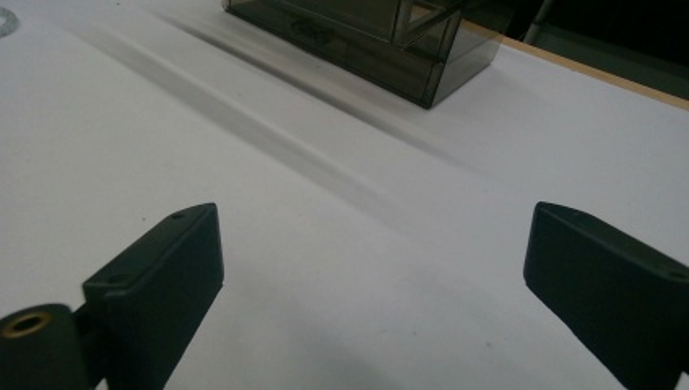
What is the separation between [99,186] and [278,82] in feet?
0.460

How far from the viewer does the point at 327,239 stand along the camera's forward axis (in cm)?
16.5

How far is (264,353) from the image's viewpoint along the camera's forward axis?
4.93 inches

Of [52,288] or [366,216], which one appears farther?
[366,216]

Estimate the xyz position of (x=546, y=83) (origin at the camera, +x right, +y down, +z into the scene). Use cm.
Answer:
(19.0, -10.4, 32.9)

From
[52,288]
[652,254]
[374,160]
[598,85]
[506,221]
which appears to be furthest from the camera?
[598,85]

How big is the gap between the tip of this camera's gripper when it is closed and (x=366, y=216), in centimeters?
6.6

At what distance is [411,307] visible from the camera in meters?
0.146

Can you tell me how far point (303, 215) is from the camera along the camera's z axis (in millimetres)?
174

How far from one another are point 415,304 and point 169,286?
10.4cm

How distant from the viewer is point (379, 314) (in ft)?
0.465

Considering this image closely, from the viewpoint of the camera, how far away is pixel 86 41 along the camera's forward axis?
0.268 m

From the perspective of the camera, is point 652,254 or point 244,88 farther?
point 244,88

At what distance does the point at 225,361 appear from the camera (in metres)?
0.122

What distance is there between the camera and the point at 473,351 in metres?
0.135

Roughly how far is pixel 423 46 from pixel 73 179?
219 millimetres

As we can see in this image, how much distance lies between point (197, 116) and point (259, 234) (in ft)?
0.336

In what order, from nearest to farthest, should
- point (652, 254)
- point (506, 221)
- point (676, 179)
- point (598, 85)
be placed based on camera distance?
point (652, 254) < point (506, 221) < point (676, 179) < point (598, 85)

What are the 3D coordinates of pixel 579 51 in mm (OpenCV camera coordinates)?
(994, -607, 1479)

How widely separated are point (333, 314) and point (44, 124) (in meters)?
0.192

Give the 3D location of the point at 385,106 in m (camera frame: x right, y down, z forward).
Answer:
(0.031, -0.064, 0.258)

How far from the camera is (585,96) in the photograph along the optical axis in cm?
32.2

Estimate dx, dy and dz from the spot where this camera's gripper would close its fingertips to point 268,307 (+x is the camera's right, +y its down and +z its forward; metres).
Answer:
(-0.038, 0.038, 0.025)

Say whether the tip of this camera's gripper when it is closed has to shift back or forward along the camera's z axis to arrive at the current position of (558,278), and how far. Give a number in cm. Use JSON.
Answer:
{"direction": "back", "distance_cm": 3.0}

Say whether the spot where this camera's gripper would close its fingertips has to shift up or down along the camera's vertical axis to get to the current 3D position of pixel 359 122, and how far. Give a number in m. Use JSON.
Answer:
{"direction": "up", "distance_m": 0.055}

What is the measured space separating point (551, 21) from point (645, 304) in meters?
1.801

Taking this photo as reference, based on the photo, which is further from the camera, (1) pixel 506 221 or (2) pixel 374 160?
(2) pixel 374 160
